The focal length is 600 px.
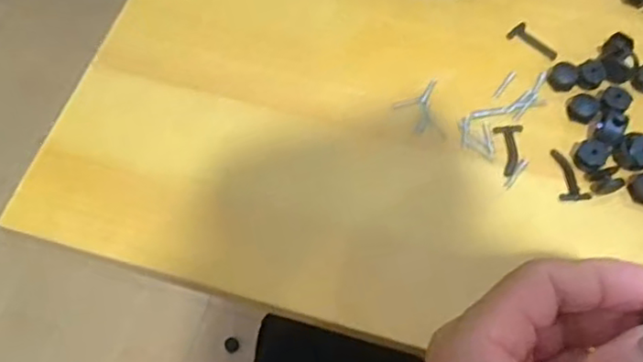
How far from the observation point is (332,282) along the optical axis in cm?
25.8

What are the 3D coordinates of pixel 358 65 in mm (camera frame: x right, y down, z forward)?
(19, -60, 315)

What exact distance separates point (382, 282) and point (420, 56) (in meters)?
0.125

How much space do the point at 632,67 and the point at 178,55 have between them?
229 mm

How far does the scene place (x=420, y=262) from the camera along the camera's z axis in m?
0.265

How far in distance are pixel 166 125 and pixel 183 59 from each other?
1.51 inches

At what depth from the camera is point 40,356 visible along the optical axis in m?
0.763

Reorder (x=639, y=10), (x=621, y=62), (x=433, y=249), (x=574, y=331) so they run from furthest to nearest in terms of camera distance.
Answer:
(x=639, y=10), (x=621, y=62), (x=433, y=249), (x=574, y=331)

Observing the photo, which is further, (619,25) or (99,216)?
(619,25)

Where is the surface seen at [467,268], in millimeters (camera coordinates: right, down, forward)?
(64, 39, 266)

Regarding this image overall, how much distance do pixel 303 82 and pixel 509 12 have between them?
0.121m

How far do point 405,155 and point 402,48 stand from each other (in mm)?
65

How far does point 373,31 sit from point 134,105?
13.1cm

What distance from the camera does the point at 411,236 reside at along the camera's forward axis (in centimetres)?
26.9

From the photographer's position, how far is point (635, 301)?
199 millimetres

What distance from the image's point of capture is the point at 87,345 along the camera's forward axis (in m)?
0.769

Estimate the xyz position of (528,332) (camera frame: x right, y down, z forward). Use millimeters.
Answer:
(66, 48, 193)

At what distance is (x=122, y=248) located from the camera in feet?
0.887

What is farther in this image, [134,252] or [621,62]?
[621,62]

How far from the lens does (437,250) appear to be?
26.8 cm

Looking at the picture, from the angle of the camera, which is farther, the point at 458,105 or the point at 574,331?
the point at 458,105

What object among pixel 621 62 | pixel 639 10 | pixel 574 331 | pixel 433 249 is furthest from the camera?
pixel 639 10

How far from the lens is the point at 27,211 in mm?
276
